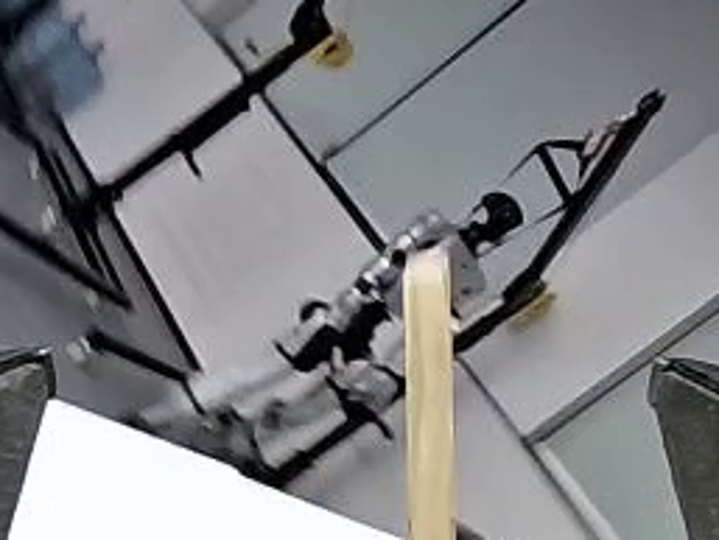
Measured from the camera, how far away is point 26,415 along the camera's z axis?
9.6 cm

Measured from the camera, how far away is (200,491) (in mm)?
772

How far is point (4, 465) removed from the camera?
91 mm

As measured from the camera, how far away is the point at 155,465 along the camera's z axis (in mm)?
726
